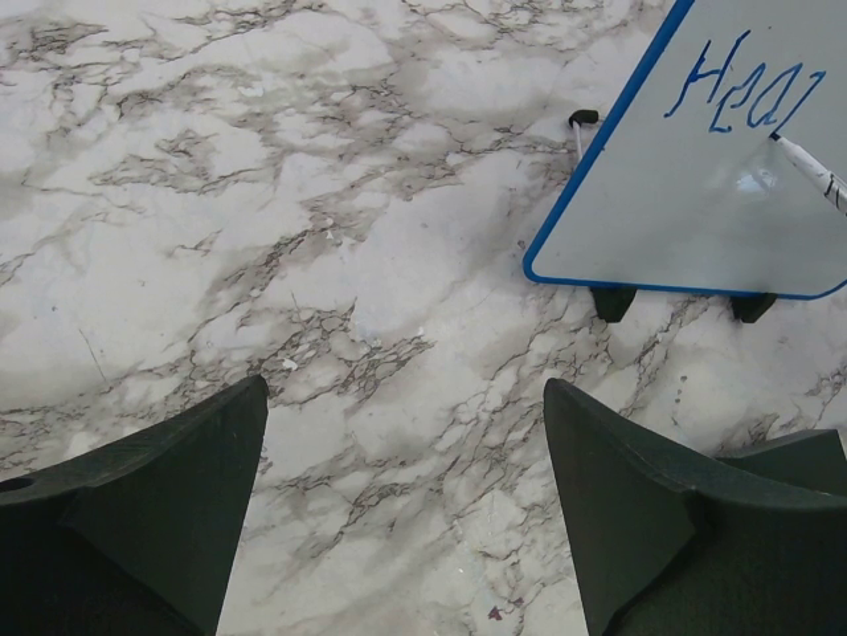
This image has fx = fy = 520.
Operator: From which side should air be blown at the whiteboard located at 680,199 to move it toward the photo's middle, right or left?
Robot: right
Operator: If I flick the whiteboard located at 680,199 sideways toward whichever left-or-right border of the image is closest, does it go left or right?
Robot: right
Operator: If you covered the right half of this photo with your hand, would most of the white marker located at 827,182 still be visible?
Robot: no
